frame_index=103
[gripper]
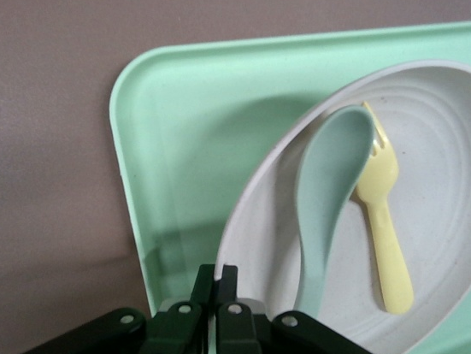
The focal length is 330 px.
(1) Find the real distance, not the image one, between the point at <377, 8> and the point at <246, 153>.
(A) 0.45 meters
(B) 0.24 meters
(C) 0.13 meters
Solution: C
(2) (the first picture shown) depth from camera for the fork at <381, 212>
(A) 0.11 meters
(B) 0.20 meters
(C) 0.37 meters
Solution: B
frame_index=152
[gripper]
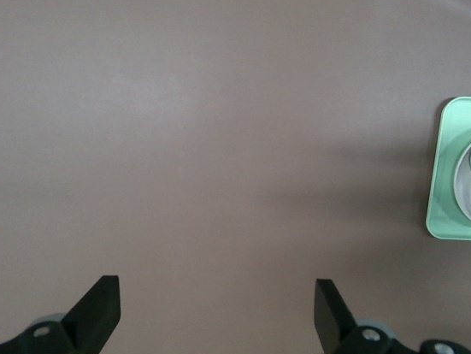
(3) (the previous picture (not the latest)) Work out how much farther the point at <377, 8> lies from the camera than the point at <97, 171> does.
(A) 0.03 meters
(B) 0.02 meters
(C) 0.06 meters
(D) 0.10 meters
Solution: A
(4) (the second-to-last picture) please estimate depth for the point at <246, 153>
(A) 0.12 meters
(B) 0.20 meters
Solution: B
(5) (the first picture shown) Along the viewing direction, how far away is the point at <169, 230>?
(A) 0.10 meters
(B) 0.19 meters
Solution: B
